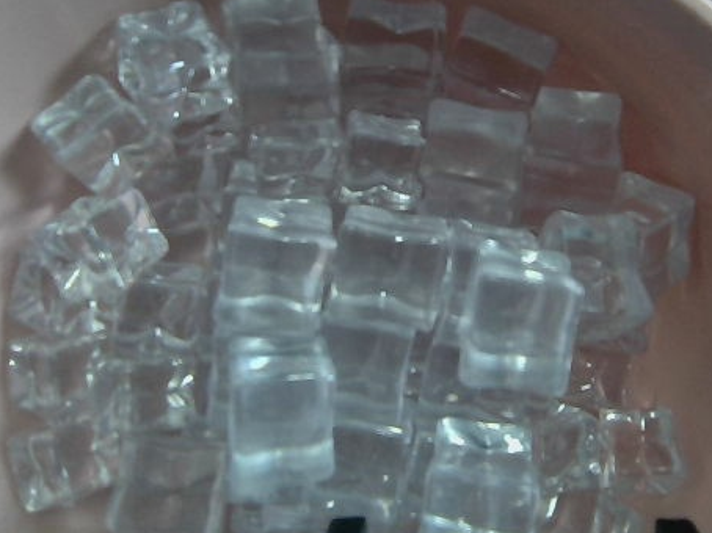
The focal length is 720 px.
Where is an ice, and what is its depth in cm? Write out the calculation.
Pixel: (94, 134)
Edge pixels: (61, 98), (137, 175)
Size in pixels = √((137 - 61)² + (175 - 98)²) = 108 px
True size ≈ 2.2 cm
Depth = focal length × true size / size in pixels = 720 × 2.2 / 108 = 14.7 cm
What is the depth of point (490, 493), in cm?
16.3
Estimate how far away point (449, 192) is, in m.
0.166
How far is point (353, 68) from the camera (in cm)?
16.5
